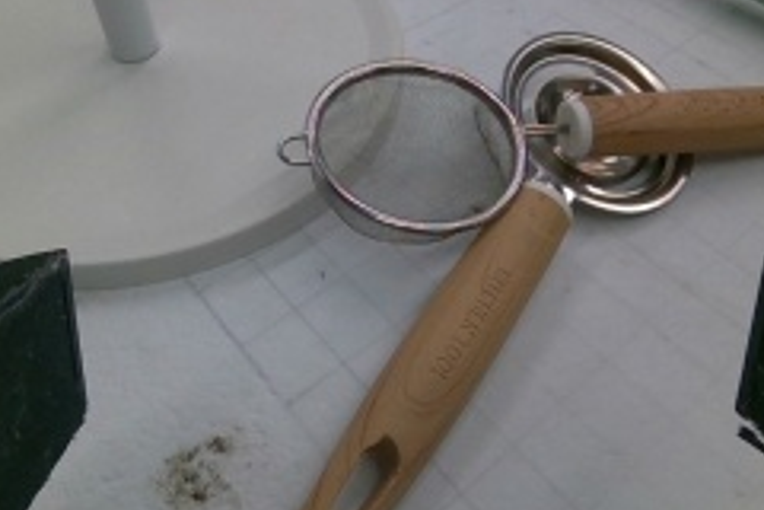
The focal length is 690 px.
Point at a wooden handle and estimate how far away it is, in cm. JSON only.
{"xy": [421, 390], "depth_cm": 17.3}
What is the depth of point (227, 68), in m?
0.26
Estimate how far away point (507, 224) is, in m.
0.20
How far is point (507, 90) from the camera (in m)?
0.24
